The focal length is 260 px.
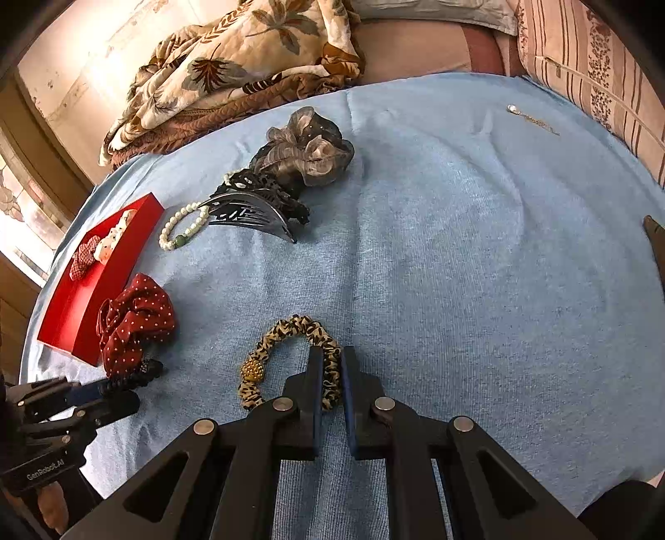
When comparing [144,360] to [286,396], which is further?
[144,360]

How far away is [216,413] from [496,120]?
1.319ft

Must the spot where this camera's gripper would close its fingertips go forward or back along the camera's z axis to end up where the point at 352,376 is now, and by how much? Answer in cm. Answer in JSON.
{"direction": "back", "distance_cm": 3.3}

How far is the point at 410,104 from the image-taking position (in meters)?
0.275

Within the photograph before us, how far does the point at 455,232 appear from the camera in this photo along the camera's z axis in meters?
0.151

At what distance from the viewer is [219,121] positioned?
44.5 centimetres

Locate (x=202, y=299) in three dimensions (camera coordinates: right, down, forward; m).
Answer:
(-0.097, 0.010, 0.180)

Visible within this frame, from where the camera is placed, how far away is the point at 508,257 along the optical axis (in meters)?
0.128

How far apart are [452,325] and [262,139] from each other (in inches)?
13.79

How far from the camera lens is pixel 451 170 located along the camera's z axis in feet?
0.602

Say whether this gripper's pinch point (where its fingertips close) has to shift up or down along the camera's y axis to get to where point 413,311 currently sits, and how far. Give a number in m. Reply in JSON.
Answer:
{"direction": "up", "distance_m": 0.023}

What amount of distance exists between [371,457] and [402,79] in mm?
594

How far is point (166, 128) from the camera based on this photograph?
0.453m

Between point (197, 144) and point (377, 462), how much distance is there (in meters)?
0.598

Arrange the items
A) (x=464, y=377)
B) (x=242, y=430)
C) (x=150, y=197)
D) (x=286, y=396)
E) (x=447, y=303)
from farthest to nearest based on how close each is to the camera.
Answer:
(x=150, y=197) > (x=447, y=303) > (x=464, y=377) > (x=286, y=396) > (x=242, y=430)

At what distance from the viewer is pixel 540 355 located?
94 mm

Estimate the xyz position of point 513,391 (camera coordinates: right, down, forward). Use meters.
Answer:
(0.090, 0.051, 0.092)

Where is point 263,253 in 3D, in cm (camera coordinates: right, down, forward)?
(-5.0, -2.5, 19.0)

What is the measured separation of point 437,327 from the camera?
0.123 metres

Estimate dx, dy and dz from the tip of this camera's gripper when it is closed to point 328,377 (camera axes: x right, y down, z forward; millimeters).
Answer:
(-1, 8, -9)

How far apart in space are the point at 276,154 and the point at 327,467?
0.216 m

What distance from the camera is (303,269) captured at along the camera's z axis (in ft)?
0.558

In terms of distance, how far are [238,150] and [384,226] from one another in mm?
278

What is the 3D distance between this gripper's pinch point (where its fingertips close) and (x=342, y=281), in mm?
48

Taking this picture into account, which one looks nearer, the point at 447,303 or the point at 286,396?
the point at 286,396

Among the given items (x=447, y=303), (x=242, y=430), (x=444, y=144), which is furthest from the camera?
(x=444, y=144)

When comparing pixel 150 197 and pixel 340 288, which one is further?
pixel 150 197
